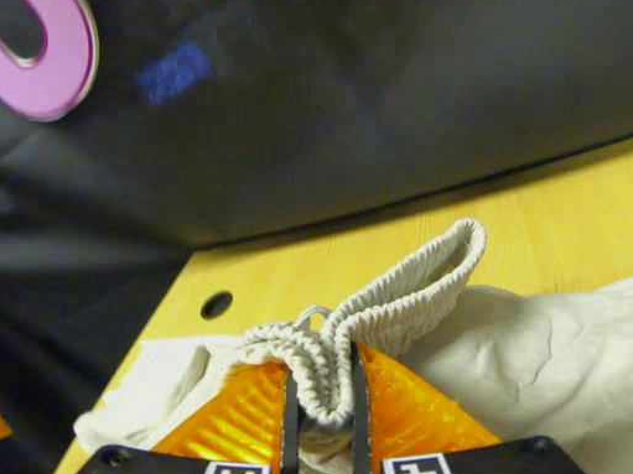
**Question:** How much more depth does the spot at pixel (216, 72) have than the spot at pixel (496, 451)? Report lengths in centimeters.
**Answer:** 28.6 centimeters

**Question:** nearer the camera? the spot at pixel (148, 0) or the spot at pixel (71, 83)
**Answer:** The spot at pixel (148, 0)

**Question:** Of the spot at pixel (589, 67) and the spot at pixel (165, 249), which one is farther from the camera?
**Answer:** The spot at pixel (165, 249)

**Question:** Can you tell how far the spot at pixel (46, 0) is from the camera? Report lengths in centimeters.
**Answer:** 26.8 centimeters

